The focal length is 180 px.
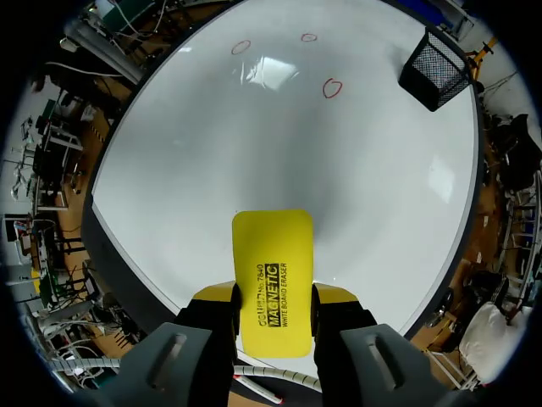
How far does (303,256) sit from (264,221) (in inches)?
1.13

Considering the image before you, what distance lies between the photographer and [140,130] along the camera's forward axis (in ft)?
0.673

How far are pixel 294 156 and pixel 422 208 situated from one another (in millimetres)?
164

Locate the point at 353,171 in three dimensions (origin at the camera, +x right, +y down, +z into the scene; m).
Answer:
(0.081, -0.037, 0.170)

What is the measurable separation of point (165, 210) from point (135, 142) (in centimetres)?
13.6

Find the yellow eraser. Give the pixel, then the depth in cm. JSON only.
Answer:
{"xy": [272, 246], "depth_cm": 9.5}

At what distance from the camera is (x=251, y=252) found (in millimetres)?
95

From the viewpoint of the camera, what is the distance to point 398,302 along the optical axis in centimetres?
15.8

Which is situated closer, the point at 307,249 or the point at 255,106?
the point at 307,249

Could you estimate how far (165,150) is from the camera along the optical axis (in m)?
0.196

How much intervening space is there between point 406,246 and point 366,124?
0.146 m

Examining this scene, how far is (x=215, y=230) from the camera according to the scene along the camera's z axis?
18.5cm

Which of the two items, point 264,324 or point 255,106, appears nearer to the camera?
point 264,324

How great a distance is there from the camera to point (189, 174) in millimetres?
191

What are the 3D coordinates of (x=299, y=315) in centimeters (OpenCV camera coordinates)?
(1.4, 6.1, 8.8)

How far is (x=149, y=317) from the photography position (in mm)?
197

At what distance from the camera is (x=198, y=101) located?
0.193m

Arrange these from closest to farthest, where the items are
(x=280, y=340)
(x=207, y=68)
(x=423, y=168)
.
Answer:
(x=280, y=340) → (x=423, y=168) → (x=207, y=68)
